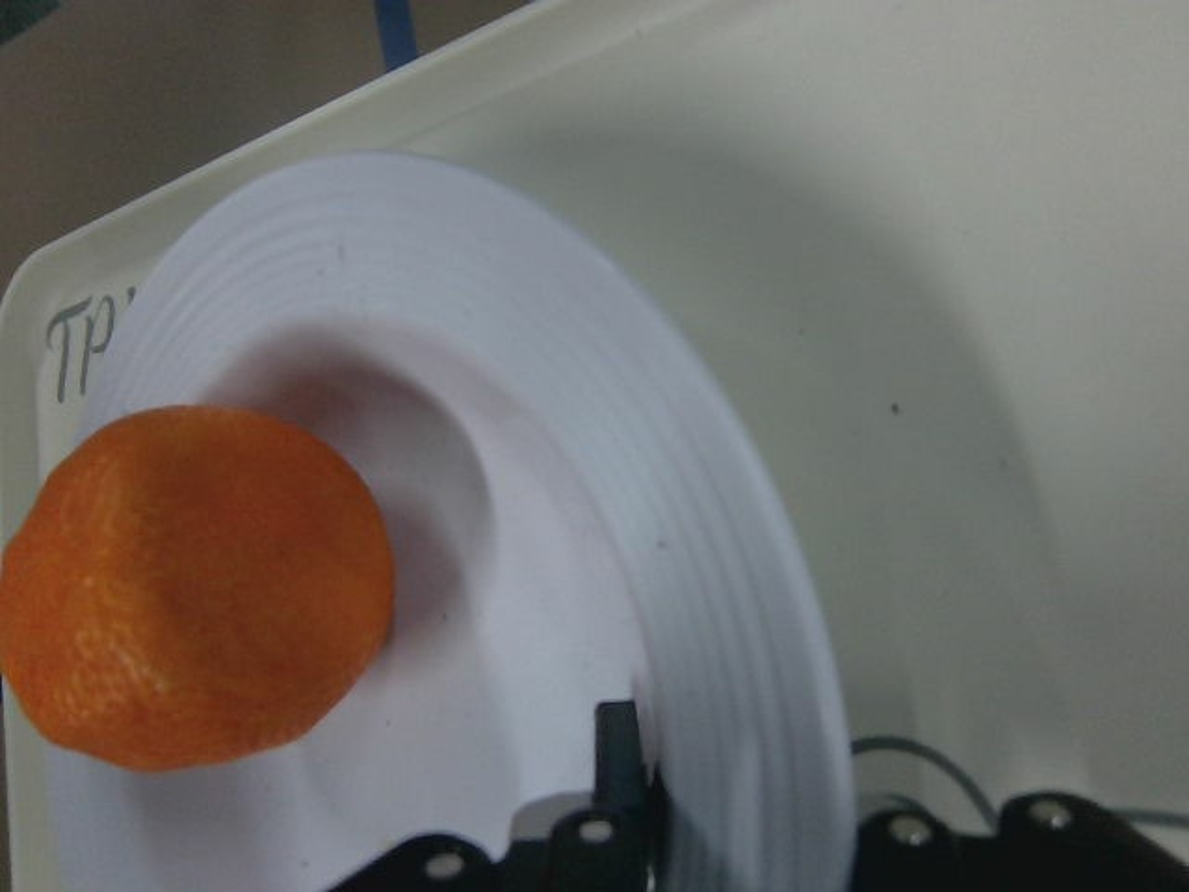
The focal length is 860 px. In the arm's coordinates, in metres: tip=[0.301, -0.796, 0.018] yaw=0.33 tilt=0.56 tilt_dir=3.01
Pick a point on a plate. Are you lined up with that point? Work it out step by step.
Plate: at (563, 445)
Spot straight below the gripper: (661, 757)
Offset right in the picture ≈ 0.002 m
Offset up in the picture ≈ 0.054 m
Picture right, in the arm's axes = (cos(yaw), sin(yaw)) = (cos(0.33), sin(0.33)) = (0.946, 0.324)
Picture up, in the arm's axes = (-sin(yaw), cos(yaw)) = (-0.324, 0.946)
Move = offset right · picture right + offset up · picture up = 0.002 · (0.946, 0.324) + 0.054 · (-0.324, 0.946) = (-0.016, 0.052) m
New position = tip + move = (0.301, -0.796) + (-0.016, 0.052) = (0.285, -0.744) m
Distance to move = √((-0.016)² + 0.052²) = 0.054 m
Lined up (within 0.02 m)? 0.054 ≥ 0.02, so no
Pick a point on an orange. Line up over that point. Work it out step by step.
Orange: at (199, 575)
Spot straight below the gripper: (661, 757)
Offset right in the picture ≈ -0.064 m
Offset up in the picture ≈ 0.036 m
Picture right, in the arm's axes = (cos(yaw), sin(yaw)) = (cos(0.33), sin(0.33)) = (0.946, 0.324)
Picture up, in the arm's axes = (-sin(yaw), cos(yaw)) = (-0.324, 0.946)
Move = offset right · picture right + offset up · picture up = -0.064 · (0.946, 0.324) + 0.036 · (-0.324, 0.946) = (-0.072, 0.013) m
New position = tip + move = (0.301, -0.796) + (-0.072, 0.013) = (0.229, -0.783) m
Distance to move = √((-0.072)² + 0.013²) = 0.073 m
Lined up to begin with (within 0.02 m)? 0.073 ≥ 0.02, so no
